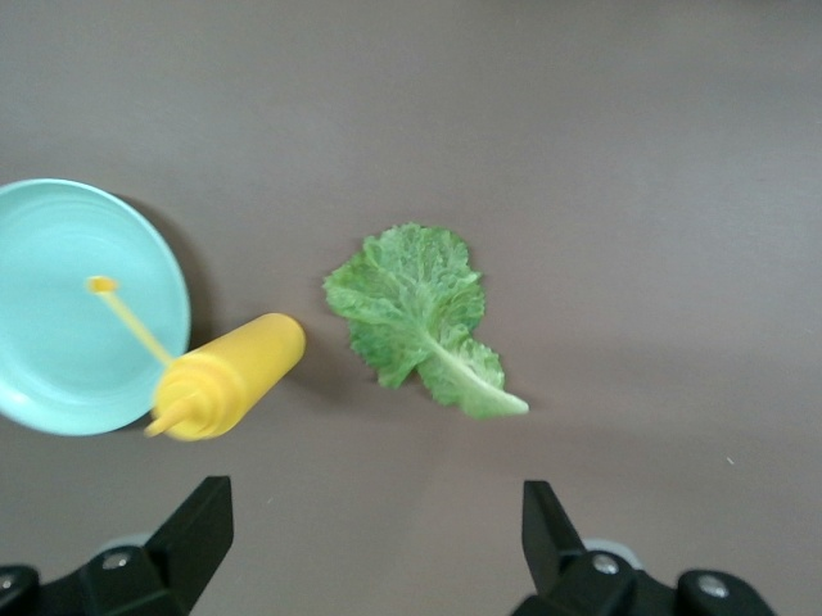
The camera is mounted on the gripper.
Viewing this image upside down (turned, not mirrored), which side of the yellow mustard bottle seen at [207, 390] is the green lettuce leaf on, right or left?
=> left
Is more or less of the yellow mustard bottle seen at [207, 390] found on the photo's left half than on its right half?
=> more
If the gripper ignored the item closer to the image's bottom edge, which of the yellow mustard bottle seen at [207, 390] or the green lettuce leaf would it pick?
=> the green lettuce leaf
